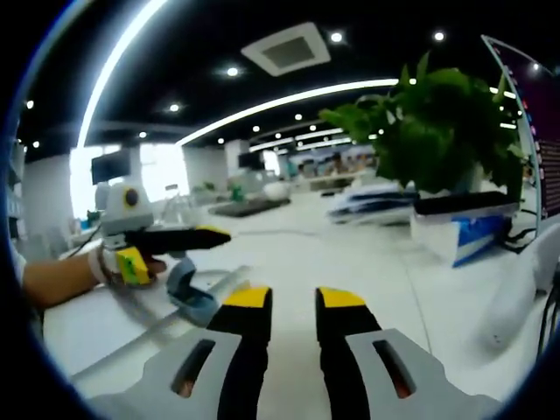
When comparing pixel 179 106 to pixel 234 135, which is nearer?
pixel 179 106

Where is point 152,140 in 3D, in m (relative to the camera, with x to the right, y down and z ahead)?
(-3.635, -1.699, 3.723)

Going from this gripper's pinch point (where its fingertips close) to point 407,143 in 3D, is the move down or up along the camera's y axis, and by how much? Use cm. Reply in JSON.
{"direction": "up", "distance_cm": 12.9}

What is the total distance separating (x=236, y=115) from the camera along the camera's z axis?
3934mm

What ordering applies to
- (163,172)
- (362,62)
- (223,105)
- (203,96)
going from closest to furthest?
1. (362,62)
2. (203,96)
3. (223,105)
4. (163,172)

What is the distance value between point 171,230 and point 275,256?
5.96 inches

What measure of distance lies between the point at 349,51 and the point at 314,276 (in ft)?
10.77

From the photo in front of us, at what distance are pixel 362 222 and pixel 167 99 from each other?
3960mm

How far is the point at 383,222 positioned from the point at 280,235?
0.658 ft

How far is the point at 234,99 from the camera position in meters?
3.42

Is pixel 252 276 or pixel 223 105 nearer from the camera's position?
pixel 252 276

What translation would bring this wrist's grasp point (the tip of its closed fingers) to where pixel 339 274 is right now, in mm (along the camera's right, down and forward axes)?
(43, 21, 62)

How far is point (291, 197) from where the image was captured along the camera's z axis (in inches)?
38.40

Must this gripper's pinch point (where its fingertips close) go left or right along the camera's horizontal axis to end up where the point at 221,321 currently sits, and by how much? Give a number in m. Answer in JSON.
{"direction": "left", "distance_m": 0.043}

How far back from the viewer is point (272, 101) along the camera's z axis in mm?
3551

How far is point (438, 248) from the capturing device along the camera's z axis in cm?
14.4

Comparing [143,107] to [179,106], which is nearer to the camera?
[143,107]

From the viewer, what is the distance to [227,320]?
7.2cm

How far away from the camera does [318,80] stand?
304.2cm

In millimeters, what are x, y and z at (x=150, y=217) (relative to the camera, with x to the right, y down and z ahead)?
(-189, 18, 201)

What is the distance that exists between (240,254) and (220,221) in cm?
35.2

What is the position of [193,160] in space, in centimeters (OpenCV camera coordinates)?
(-288.1, -132.0, 494.3)

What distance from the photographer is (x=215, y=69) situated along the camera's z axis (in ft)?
7.30

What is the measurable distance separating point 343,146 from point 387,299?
204.74 inches

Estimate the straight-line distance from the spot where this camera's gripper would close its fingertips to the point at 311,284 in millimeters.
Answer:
61

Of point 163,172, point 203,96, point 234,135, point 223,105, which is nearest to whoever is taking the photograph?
point 203,96

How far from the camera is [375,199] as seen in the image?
0.41m
